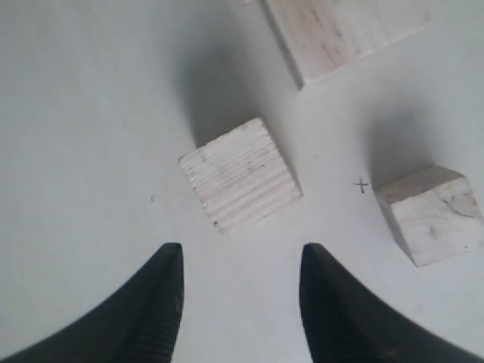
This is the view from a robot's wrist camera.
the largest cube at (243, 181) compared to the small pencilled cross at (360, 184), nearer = largest cube
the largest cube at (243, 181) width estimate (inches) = 2
